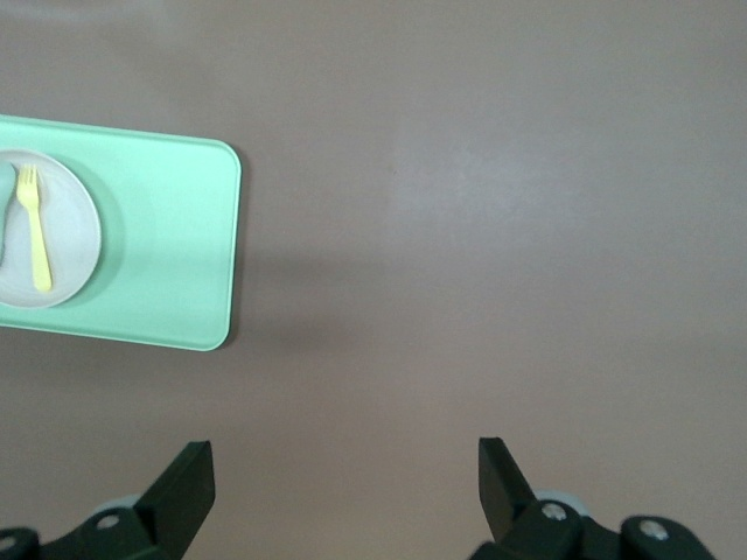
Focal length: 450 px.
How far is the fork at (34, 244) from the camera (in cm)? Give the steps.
Physical span ≈ 15.6 cm
Edges: (24, 166), (41, 290)
Apparent span = √((41 - 24)² + (290 - 166)²) = 125 px
Distance = focal length · physical span / apparent span = 450 · 15.6 / 125 = 56.2 cm
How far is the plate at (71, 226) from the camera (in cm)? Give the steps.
Physical span ≈ 18.6 cm
Edges: (50, 158), (50, 306)
Apparent span = 306 - 158 = 148 px
Distance = focal length · physical span / apparent span = 450 · 18.6 / 148 = 56.6 cm
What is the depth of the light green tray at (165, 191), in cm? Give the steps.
Physical span ≈ 26.6 cm
Edges: (101, 337), (125, 131)
Apparent span = √((125 - 101)² + (337 - 131)²) = 207 px
Distance = focal length · physical span / apparent span = 450 · 26.6 / 207 = 57.8 cm
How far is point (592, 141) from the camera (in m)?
0.535
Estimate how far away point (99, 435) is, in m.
0.611
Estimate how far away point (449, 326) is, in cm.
57.2
